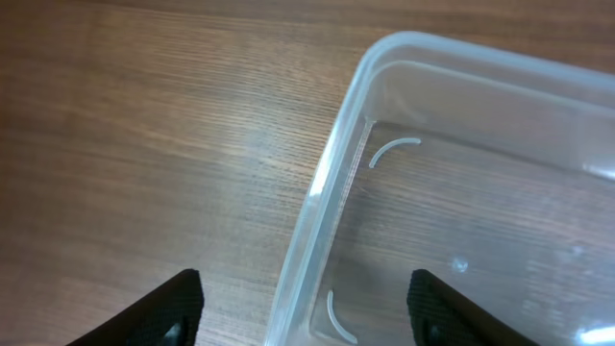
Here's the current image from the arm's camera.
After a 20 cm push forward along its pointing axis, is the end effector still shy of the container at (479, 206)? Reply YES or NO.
NO
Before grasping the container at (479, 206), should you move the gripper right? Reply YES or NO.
YES
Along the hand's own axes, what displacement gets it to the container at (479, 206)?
right 11.6 cm, then down 4.0 cm, then forward 10.8 cm
